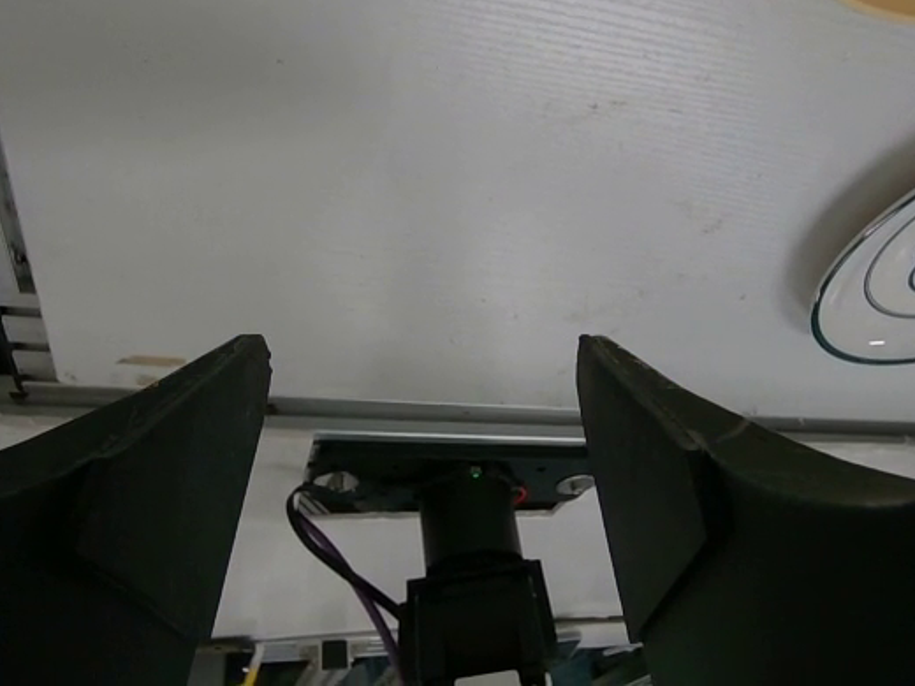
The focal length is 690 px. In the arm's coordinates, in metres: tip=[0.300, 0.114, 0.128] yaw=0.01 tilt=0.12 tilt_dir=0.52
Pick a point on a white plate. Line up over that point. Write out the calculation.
White plate: at (910, 294)
Going straight down, the gripper lands at: (388, 70)
Gap right in the picture ≈ 0.265 m
Gap up in the picture ≈ -0.154 m
Picture right, in the arm's axes = (cos(yaw), sin(yaw)) = (cos(0.01), sin(0.01)) = (1.000, 0.010)
Picture up, in the arm's axes = (-sin(yaw), cos(yaw)) = (-0.010, 1.000)
Move = gap right · picture right + gap up · picture up = 0.265 · (1.000, 0.010) + (-0.154) · (-0.010, 1.000) = (0.267, -0.151) m
Target = tip + move = (0.300, 0.114) + (0.267, -0.151) = (0.567, -0.037) m
Length of the move = √(0.267² + (-0.151)²) = 0.307 m
Already lined up (within 0.02 m)? 0.307 ≥ 0.02, so no
